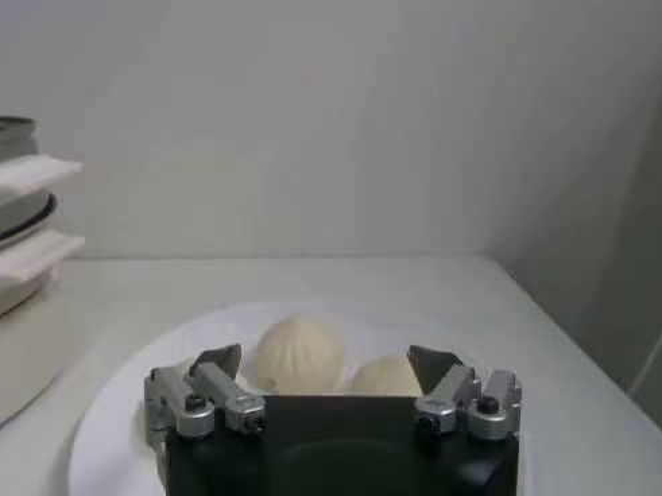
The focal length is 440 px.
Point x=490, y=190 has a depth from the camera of 65.9 cm.
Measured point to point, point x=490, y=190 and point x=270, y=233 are 33.0 cm apart.
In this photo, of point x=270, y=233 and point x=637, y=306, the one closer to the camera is point x=270, y=233.
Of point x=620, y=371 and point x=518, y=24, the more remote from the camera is point x=620, y=371.
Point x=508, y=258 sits 71.0 cm from the camera.
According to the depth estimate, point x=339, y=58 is 56.6 cm from the camera.
